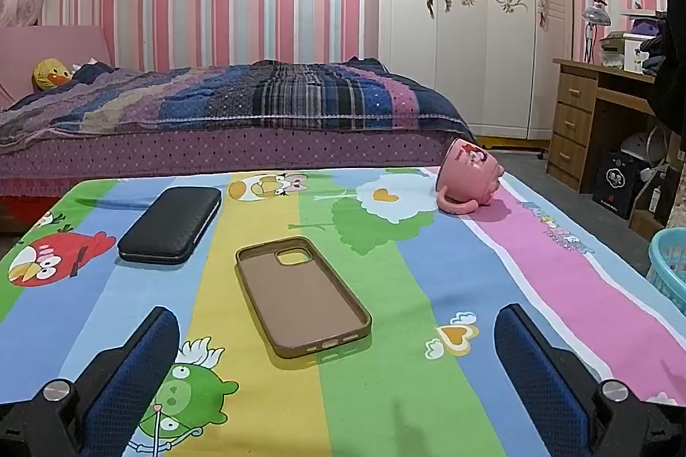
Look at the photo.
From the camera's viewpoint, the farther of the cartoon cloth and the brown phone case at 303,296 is the brown phone case.
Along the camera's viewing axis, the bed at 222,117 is 46 inches out.
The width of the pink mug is 3 inches.
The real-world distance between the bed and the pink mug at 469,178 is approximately 36 inches.
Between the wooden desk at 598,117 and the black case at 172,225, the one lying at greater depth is the wooden desk.
